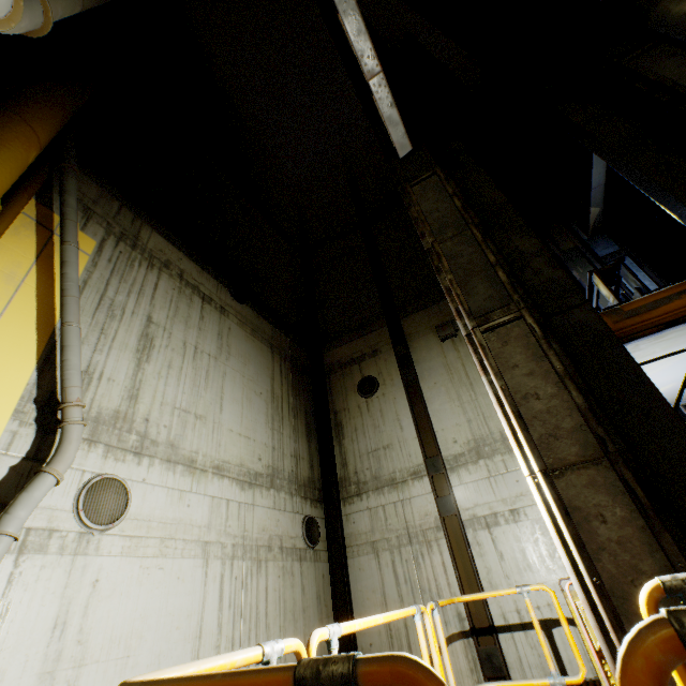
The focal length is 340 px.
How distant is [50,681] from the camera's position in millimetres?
4047

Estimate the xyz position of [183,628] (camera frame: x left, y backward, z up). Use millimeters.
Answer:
(2585, -5570, -4639)

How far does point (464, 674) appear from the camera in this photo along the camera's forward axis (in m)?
7.29

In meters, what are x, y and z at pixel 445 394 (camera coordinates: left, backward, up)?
(-3.14, -10.51, -1.59)

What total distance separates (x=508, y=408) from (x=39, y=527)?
595cm

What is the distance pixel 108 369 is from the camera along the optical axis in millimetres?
6199

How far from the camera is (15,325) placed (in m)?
5.18

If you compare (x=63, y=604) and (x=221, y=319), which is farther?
(x=221, y=319)

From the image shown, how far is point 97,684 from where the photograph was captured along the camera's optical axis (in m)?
4.39

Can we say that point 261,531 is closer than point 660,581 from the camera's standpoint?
No

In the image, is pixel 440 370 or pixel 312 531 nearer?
pixel 312 531

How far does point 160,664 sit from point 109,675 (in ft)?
2.48

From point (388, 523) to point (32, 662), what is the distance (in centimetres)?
748

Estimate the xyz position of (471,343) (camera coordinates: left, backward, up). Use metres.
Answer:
(-1.37, -3.66, -0.01)

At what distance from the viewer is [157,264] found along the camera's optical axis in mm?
8328

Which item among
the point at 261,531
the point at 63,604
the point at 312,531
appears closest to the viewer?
the point at 63,604

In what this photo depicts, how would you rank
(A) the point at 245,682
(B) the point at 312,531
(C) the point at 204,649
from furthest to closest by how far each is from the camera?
(B) the point at 312,531, (C) the point at 204,649, (A) the point at 245,682

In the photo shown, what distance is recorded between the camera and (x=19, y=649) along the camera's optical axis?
394 cm

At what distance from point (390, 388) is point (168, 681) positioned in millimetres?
10566

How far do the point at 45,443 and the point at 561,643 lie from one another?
992 centimetres

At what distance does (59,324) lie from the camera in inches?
227

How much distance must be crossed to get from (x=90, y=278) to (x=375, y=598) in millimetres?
9903

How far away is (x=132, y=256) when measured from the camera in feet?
25.4
